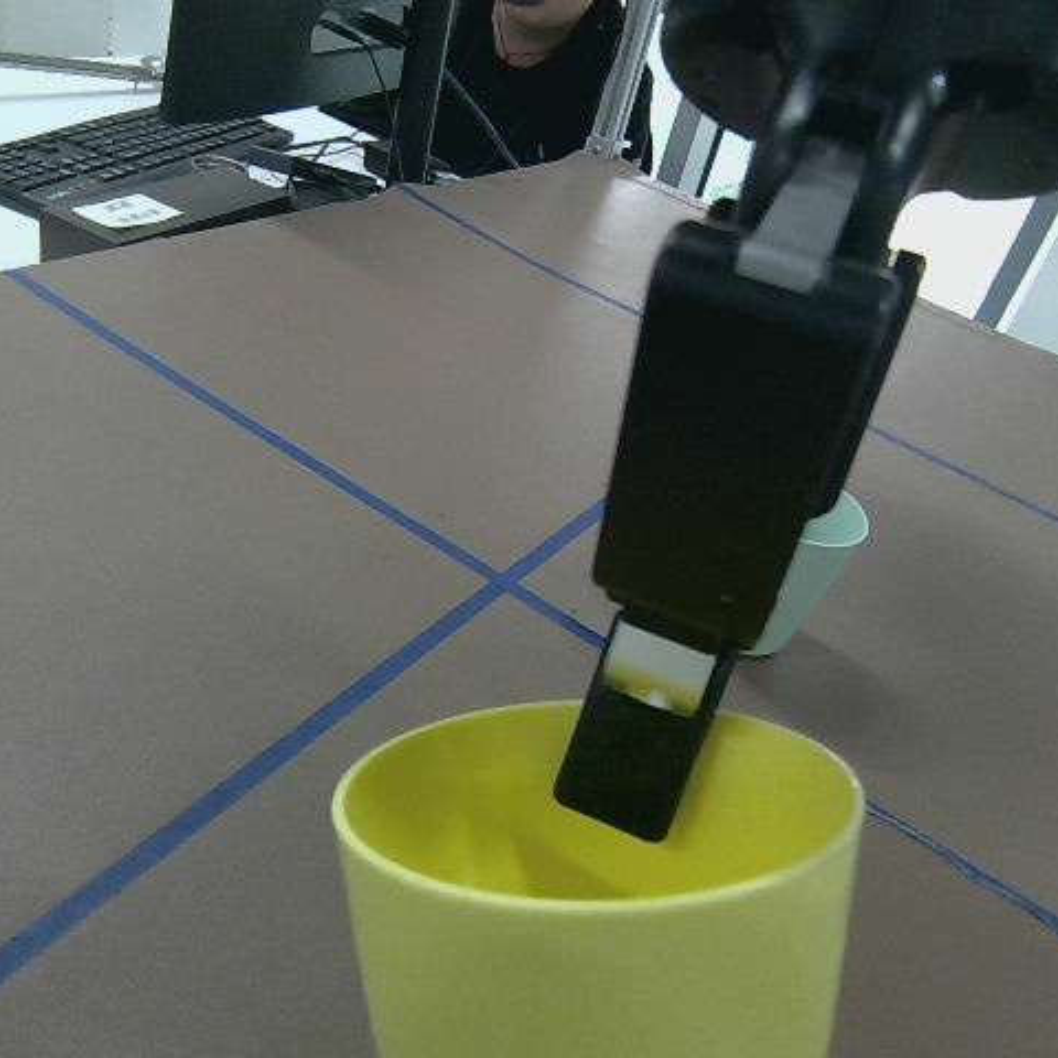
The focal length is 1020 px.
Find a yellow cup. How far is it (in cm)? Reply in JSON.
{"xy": [523, 931], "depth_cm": 12.7}
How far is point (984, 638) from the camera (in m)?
0.61
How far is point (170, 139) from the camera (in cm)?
112.4
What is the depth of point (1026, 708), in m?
0.56
